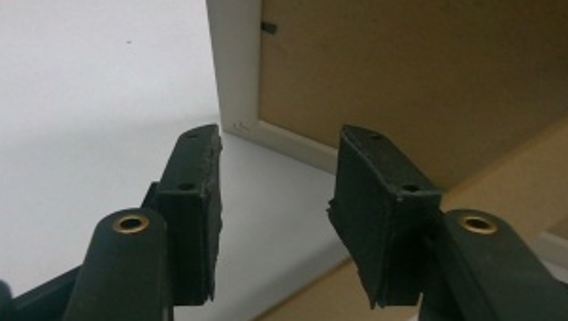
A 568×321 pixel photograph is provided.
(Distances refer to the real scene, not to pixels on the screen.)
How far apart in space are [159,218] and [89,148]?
0.179m

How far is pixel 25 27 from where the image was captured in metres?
0.295

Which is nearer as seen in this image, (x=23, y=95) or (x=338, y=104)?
(x=338, y=104)

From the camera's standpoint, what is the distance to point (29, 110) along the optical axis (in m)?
0.240

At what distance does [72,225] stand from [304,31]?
0.477ft

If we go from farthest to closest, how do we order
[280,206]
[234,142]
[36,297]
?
[234,142] → [280,206] → [36,297]

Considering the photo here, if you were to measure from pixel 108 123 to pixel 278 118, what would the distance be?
0.104 m

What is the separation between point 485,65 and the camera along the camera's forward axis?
0.556ft

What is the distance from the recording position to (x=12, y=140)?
222 millimetres

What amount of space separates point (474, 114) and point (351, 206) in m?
0.112

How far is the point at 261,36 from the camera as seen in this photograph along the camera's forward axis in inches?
7.89

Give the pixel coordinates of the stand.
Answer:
[516, 163]

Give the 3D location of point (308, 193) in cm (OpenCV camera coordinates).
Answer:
(1.3, 1.9, 23.6)

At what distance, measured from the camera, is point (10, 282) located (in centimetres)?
16.9

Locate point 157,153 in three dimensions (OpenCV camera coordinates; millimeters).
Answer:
(-74, -4, 235)

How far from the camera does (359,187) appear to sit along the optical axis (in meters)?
0.096

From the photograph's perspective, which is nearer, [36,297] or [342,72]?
[36,297]

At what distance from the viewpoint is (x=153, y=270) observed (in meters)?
0.062
